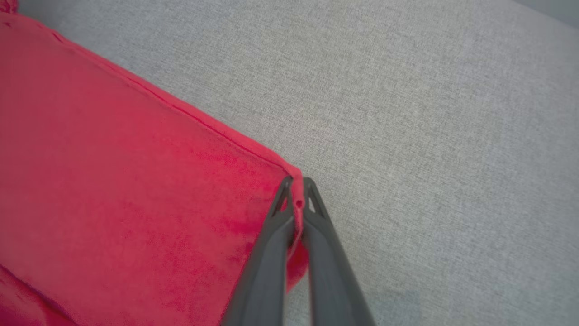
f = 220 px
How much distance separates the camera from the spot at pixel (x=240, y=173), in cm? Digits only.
15.1
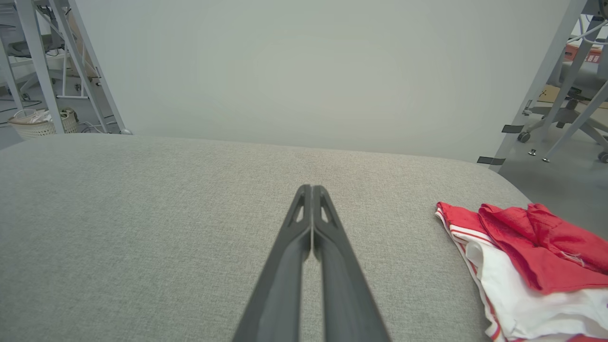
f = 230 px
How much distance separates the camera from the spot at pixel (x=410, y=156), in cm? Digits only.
48.5
